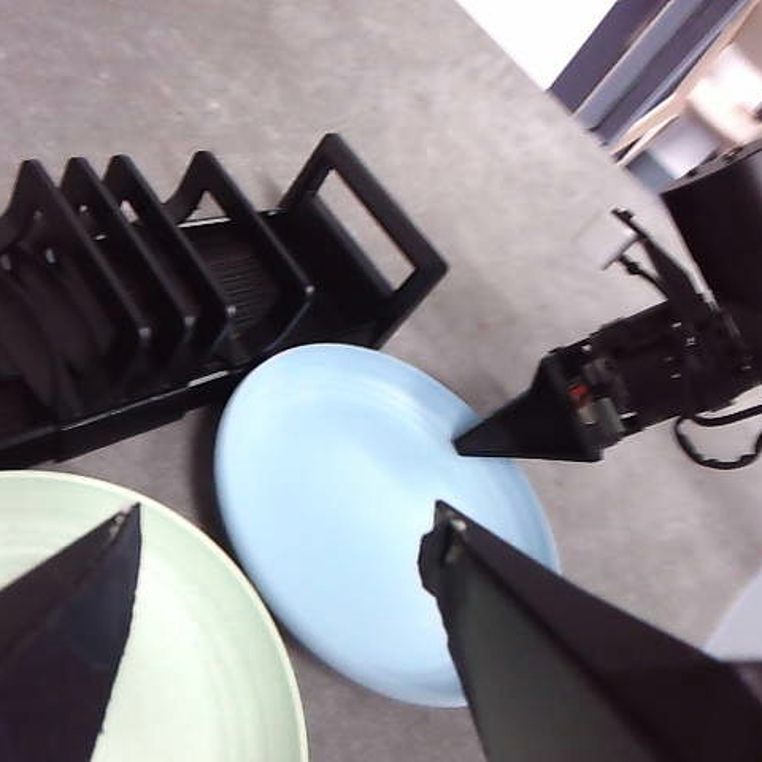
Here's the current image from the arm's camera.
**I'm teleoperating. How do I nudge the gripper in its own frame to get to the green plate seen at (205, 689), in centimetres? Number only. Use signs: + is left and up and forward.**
(3.3, -14.9, 11.7)

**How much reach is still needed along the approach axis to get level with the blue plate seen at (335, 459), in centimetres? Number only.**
24.6

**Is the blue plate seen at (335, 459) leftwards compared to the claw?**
No.

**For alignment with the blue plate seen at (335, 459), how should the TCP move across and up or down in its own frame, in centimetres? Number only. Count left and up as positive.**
(-2.7, -10.9)

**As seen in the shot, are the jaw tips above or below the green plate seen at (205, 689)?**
Above.

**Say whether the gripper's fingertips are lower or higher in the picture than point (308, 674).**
Higher.

